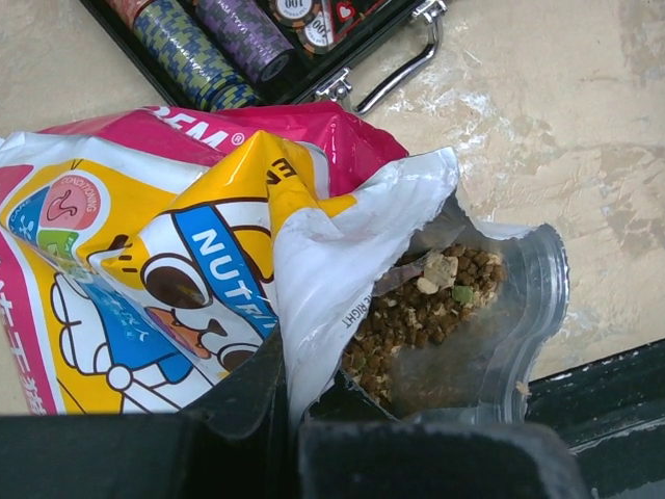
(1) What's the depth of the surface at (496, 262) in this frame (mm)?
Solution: I'd say 251 mm.
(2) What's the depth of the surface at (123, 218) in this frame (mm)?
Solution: I'd say 141 mm.
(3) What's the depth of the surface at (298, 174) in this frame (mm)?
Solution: I'd say 138 mm.
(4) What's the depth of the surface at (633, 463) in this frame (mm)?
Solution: I'd say 381 mm.
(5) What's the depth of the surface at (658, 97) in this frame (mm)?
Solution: I'd say 391 mm.
